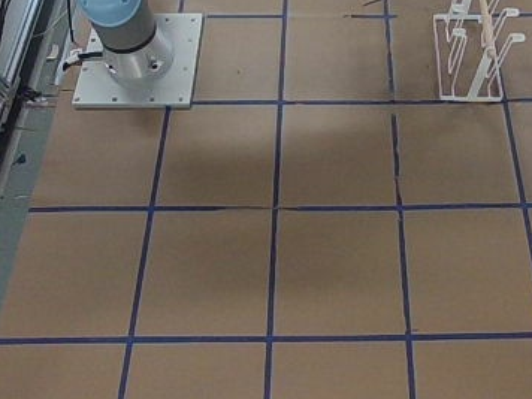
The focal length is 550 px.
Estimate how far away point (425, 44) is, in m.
1.26
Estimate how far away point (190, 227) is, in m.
1.05
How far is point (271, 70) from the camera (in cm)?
122.5
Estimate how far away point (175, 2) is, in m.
1.32
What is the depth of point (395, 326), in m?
0.95
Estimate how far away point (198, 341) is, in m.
0.95
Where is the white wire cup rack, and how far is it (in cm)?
(464, 73), 120.2 cm
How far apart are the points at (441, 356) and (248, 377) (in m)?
0.33
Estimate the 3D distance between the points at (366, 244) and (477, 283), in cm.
21.0
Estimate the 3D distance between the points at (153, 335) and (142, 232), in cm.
19.2
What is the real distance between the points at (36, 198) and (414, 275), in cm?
74.6
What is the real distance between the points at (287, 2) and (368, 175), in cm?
49.3
